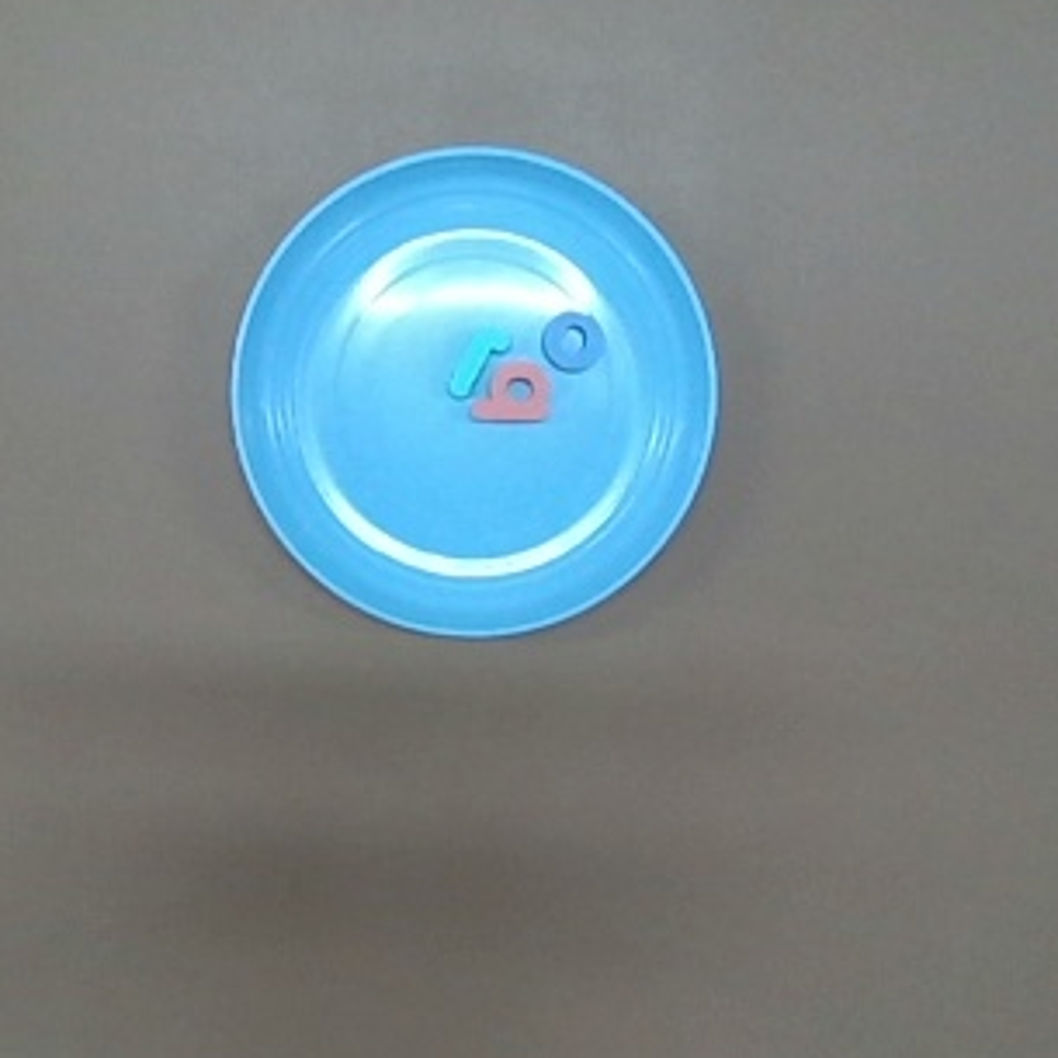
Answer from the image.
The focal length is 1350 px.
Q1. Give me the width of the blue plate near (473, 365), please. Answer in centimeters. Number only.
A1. 19.7

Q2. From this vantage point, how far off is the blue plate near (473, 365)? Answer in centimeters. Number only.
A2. 56.4

